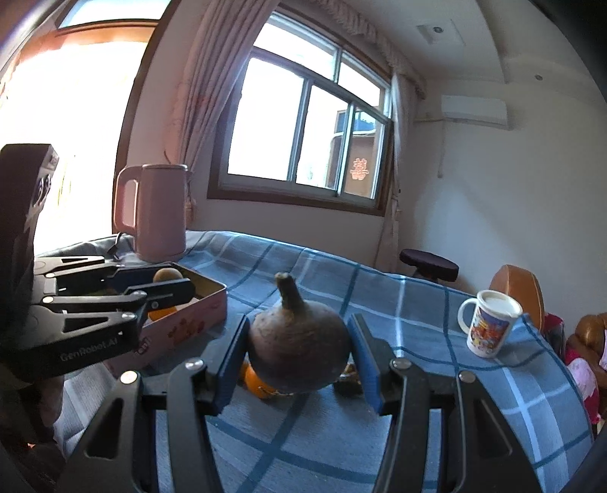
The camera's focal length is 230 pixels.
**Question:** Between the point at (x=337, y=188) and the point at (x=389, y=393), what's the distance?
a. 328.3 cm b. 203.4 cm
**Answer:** b. 203.4 cm

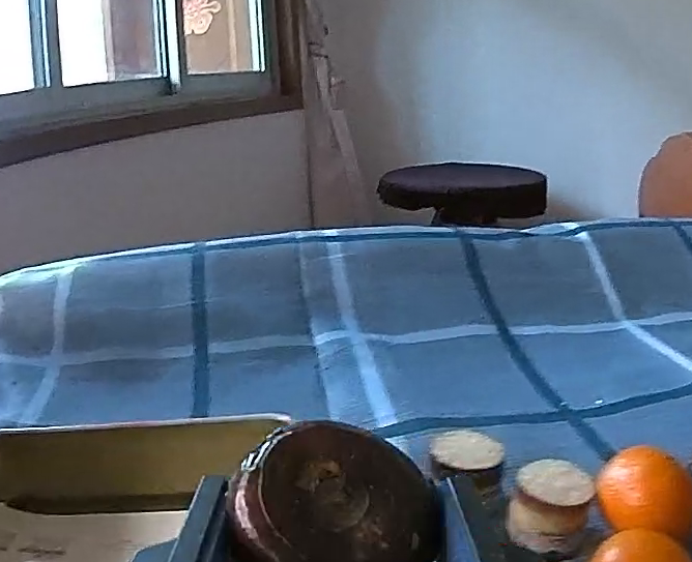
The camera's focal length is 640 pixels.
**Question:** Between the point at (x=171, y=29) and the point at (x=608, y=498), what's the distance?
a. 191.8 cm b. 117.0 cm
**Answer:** a. 191.8 cm

